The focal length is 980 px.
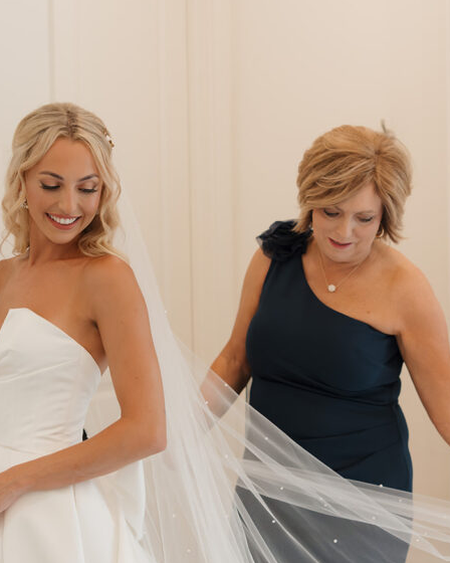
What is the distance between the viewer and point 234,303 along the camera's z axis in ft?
10.8

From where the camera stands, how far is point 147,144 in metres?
3.15

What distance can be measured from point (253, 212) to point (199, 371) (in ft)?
4.67

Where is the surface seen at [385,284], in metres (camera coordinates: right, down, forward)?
(0.35, 0.01, 2.14)

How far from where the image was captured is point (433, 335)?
2097 millimetres

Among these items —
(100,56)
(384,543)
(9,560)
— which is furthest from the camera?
(100,56)

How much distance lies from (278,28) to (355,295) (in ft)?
4.60

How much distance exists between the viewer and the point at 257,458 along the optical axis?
196 centimetres

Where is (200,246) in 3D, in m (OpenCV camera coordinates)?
(-0.08, -0.11, 3.29)

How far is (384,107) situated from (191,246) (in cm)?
77

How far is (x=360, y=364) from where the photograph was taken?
2.09m

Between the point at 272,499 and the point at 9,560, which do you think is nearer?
the point at 9,560

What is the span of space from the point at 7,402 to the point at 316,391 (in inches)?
28.3

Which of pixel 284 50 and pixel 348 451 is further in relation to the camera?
pixel 284 50

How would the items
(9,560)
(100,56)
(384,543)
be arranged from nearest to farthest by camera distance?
(9,560) < (384,543) < (100,56)

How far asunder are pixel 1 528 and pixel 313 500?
62cm

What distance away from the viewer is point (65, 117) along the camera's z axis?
5.79ft

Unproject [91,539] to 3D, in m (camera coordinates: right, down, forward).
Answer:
(-0.22, 0.43, 1.60)

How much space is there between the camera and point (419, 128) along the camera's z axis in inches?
118

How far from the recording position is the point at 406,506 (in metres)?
1.93

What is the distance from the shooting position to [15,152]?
1790 mm

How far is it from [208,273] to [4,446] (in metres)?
1.63

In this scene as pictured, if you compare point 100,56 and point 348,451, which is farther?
point 100,56
